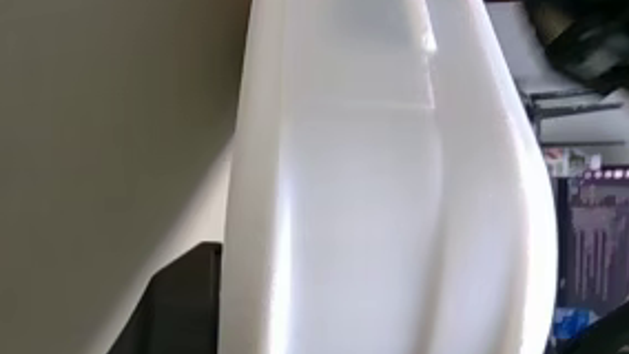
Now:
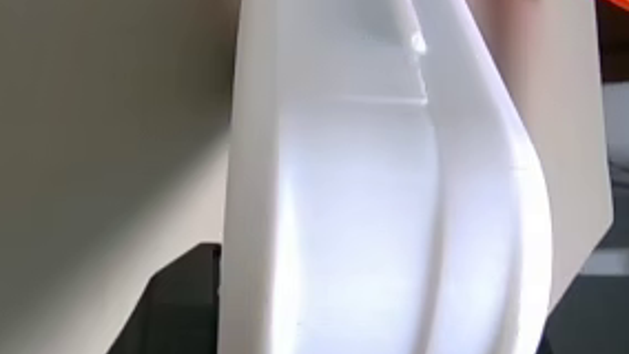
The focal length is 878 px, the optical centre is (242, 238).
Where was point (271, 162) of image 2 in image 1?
moved
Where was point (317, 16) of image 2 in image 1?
moved
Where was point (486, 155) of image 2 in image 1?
moved
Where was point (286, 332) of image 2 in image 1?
moved
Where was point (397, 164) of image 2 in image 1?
moved
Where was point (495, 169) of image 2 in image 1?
moved
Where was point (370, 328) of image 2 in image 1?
moved
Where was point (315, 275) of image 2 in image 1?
moved
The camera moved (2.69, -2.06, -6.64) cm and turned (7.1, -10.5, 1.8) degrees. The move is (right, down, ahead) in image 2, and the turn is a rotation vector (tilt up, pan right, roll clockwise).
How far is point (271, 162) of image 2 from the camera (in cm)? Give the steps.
Match in image 1: it moved, so can't triangulate
Depth ≈ 7.8 cm
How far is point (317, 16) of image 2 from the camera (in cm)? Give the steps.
Match in image 1: it moved, so can't triangulate
Depth ≈ 9.3 cm
